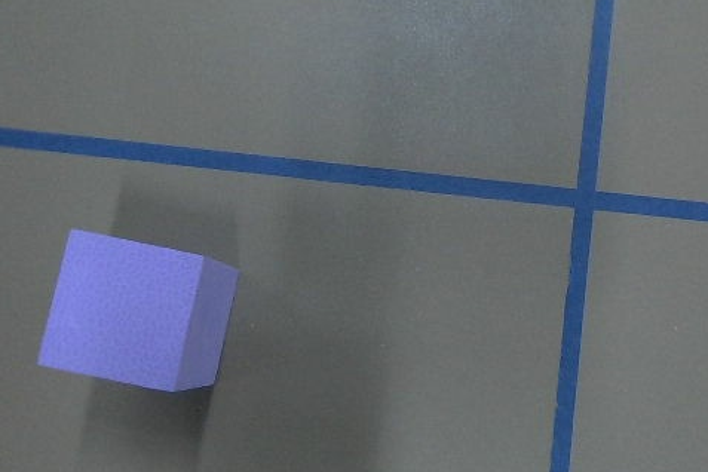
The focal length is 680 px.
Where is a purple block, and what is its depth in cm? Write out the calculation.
Position in the image: (140, 310)
Edge pixels: (53, 296), (224, 332)
Size in pixels = √((224 - 53)² + (332 - 296)²) = 175 px
Physical size ≈ 7.9 cm
Distance from the camera = focal length · physical size / size in pixels = 680 · 7.9 / 175 = 30.7 cm
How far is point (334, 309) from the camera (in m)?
0.355
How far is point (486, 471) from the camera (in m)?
0.349
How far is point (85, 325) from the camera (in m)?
0.294
